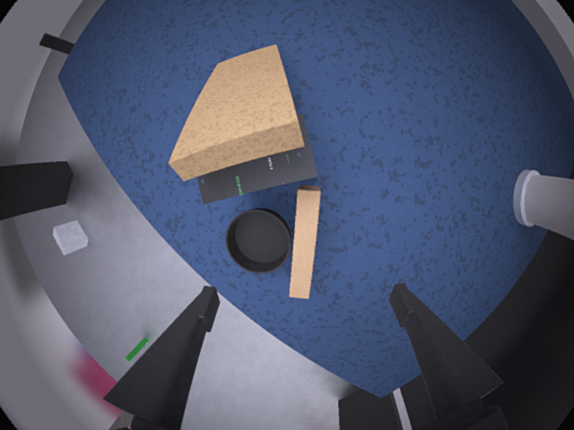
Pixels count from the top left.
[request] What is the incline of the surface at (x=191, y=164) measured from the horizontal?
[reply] 47 degrees
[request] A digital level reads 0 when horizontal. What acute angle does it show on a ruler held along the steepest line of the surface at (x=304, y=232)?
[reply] 0 degrees
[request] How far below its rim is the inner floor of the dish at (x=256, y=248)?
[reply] 2 cm
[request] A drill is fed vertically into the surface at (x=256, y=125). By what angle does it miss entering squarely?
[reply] 42 degrees
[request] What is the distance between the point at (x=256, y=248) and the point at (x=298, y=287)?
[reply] 8 cm
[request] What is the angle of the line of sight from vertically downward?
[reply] 13 degrees
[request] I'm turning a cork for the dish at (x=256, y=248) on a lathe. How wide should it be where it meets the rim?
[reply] 7 cm
